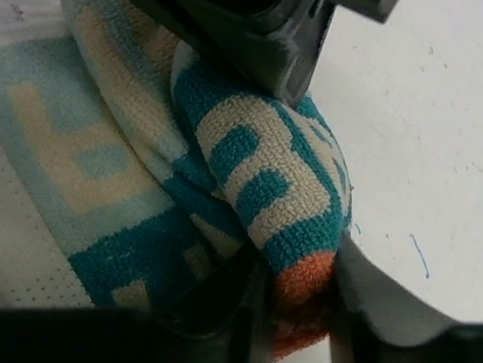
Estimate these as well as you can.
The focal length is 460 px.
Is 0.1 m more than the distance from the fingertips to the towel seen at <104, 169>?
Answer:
yes
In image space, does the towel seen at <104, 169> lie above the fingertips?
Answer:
yes
